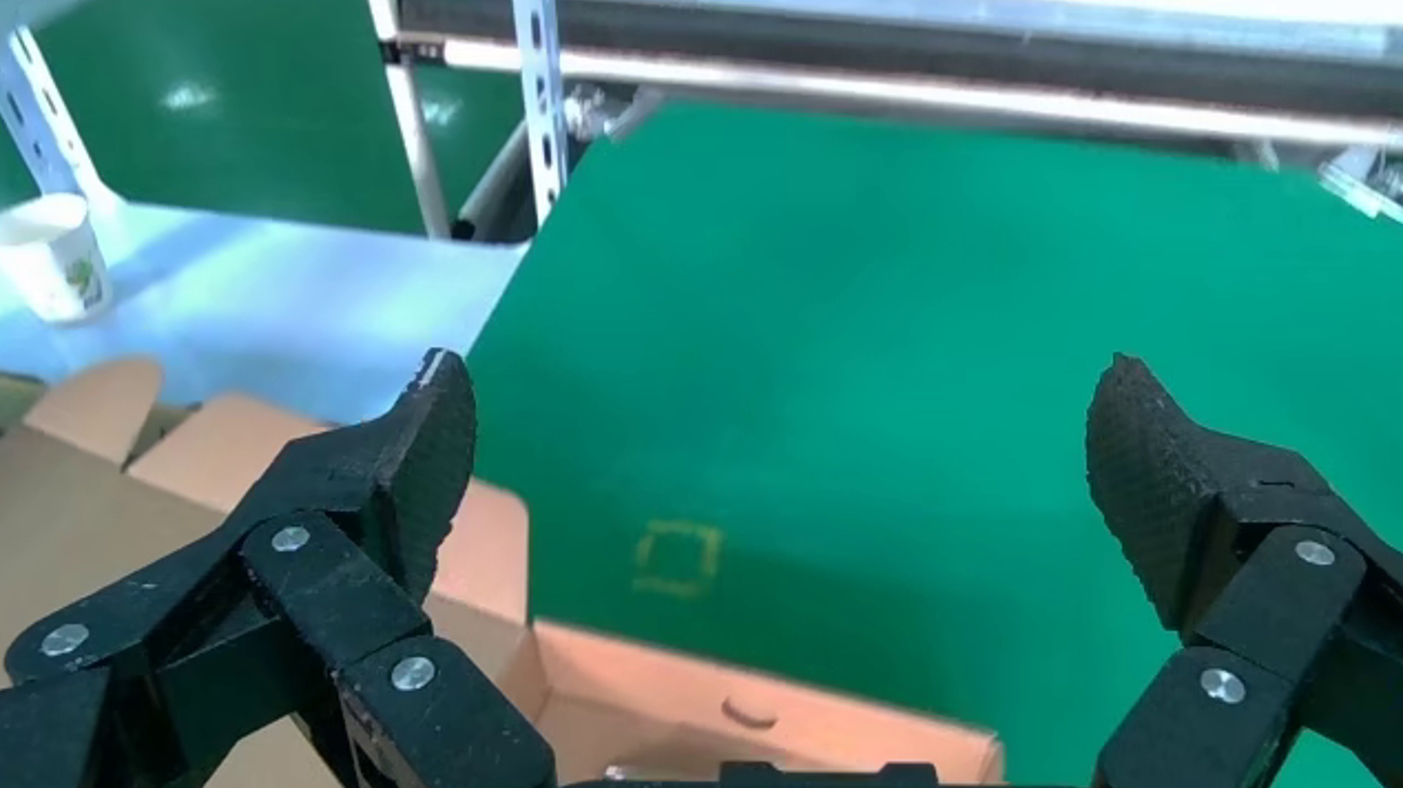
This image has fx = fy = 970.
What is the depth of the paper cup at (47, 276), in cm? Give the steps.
Actual size ≈ 9.6 cm
Opposite edges: (26, 203), (61, 322)
Apparent size = sqrt((61 - 26)^2 + (322 - 203)^2) = 124 px
Depth = focal length * actual size / apparent size = 970 * 9.6 / 124 = 75.1 cm
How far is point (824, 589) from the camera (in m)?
0.46
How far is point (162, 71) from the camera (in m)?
2.54
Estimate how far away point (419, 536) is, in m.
0.13
